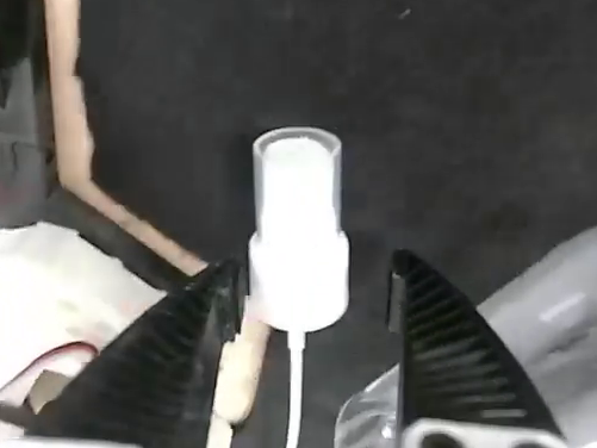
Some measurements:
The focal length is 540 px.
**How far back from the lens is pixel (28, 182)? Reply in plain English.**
The camera is separated from pixel (28, 182) by 0.133 meters.

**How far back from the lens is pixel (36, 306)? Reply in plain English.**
The camera is separated from pixel (36, 306) by 0.151 meters.

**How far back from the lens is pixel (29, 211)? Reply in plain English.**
The camera is separated from pixel (29, 211) by 0.139 meters.

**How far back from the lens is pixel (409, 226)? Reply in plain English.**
The camera is separated from pixel (409, 226) by 0.125 meters.

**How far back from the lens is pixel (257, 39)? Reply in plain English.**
The camera is separated from pixel (257, 39) by 0.105 meters.

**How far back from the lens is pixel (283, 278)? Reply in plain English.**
The camera is separated from pixel (283, 278) by 0.120 meters.

